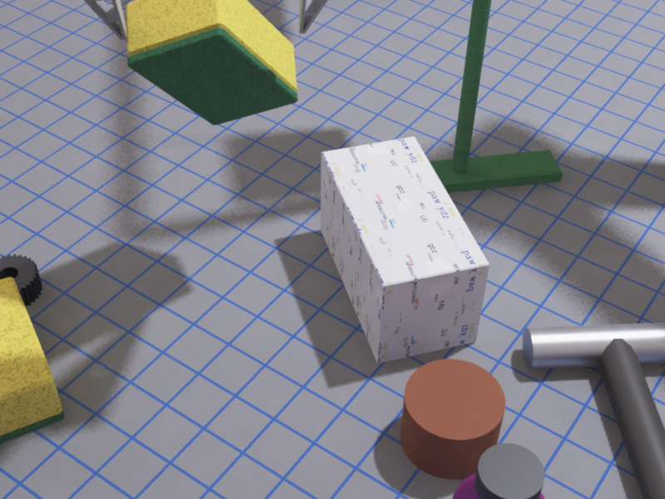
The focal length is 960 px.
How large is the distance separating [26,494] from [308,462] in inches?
6.43

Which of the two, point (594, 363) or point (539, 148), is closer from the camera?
point (594, 363)

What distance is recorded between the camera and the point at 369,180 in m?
0.647

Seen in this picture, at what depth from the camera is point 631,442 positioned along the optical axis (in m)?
0.564

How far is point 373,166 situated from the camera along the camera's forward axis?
65.8cm

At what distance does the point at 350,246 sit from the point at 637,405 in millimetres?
205

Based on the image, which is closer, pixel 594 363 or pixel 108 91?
pixel 594 363

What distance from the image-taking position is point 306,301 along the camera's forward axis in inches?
26.25

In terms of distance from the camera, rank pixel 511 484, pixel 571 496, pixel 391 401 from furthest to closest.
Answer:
pixel 391 401 > pixel 571 496 > pixel 511 484

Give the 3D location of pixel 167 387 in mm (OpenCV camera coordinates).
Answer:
(-105, 87, 611)

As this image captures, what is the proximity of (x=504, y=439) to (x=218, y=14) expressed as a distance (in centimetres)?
30.1

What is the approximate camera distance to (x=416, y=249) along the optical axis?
600 millimetres

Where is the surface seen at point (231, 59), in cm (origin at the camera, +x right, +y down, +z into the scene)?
(-5.6, -10.6, 53.9)

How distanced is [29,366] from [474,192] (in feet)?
1.186

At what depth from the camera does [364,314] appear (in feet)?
2.087

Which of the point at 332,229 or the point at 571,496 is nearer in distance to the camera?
the point at 571,496

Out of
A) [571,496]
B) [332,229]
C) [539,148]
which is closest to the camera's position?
[571,496]

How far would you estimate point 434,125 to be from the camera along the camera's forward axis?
817mm

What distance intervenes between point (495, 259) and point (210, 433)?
0.811 ft

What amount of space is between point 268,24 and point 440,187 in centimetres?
15.9

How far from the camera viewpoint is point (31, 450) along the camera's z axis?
57.5 cm

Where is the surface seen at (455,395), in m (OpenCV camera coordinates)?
(0.071, 0.085, 0.561)

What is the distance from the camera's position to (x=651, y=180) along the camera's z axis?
769 mm
